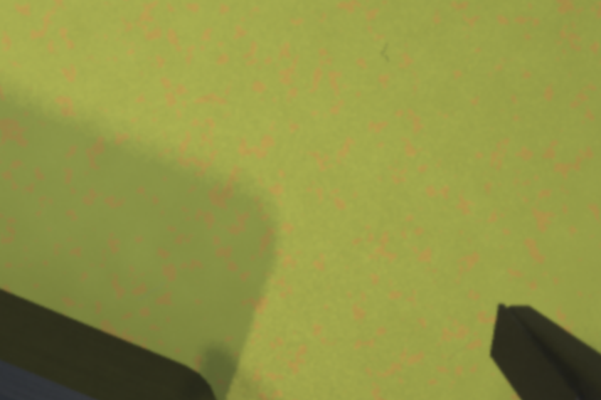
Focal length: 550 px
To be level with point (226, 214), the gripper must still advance 67 mm.
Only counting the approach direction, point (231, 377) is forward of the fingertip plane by 53 mm.
